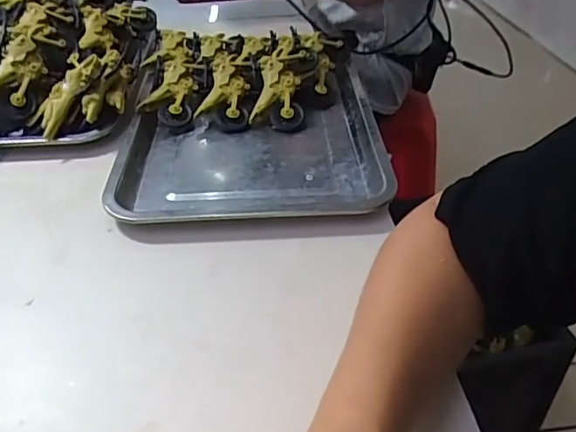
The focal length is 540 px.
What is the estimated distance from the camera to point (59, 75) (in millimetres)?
586

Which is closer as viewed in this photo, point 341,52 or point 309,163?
point 309,163

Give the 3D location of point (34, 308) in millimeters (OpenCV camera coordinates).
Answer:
(-192, 70, 404)

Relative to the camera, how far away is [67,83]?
0.568m

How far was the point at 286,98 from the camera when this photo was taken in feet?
1.997

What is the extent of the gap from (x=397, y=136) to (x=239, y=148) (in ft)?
2.317

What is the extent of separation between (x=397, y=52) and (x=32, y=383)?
35.73 inches

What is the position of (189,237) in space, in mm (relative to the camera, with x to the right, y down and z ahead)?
(-84, 18, 456)

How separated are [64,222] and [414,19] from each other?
801mm

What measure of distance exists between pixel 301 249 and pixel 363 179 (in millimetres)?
111

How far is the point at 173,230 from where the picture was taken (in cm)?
45.6

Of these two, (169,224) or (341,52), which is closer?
(169,224)

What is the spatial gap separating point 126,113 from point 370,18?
0.525 meters

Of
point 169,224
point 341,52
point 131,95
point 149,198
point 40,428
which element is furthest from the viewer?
point 341,52

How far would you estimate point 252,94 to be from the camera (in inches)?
24.61

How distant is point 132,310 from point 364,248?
192mm

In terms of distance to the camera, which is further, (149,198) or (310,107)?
(310,107)

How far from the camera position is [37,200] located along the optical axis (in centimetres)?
51.1

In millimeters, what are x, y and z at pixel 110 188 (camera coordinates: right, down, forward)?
(-162, -25, 486)

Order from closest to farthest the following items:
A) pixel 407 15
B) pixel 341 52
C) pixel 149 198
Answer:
1. pixel 149 198
2. pixel 341 52
3. pixel 407 15

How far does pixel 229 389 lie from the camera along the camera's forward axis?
0.349m

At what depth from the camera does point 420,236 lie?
34.1cm

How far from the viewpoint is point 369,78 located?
106.5cm
